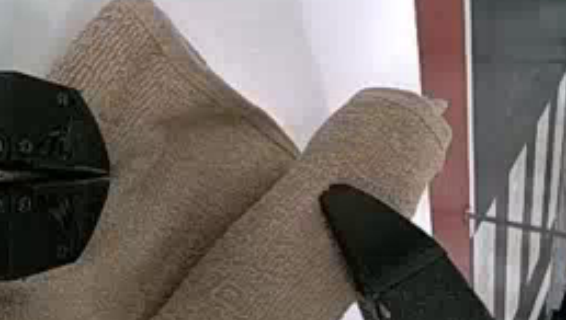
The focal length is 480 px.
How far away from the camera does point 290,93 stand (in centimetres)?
32.3

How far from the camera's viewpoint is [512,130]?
4.130 m

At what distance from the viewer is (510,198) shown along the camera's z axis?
14.553ft

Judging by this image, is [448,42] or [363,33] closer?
[363,33]

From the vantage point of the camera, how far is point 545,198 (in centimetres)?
573.4

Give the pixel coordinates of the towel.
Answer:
[176,167]

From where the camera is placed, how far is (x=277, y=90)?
313mm

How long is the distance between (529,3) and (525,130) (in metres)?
1.161

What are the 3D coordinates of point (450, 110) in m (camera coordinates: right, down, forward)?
(1.018, -0.298, 2.928)

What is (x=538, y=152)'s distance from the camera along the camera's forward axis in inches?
199.89

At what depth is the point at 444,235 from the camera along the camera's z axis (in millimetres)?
3274

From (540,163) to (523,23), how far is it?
6.569ft

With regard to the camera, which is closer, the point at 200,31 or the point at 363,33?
the point at 200,31

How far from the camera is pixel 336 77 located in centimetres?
36.3

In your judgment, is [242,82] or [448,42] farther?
[448,42]

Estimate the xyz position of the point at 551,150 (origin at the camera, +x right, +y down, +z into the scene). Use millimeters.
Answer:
(3137, -112, 5628)

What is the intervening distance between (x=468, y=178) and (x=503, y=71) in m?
0.936

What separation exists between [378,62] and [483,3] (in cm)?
308.7
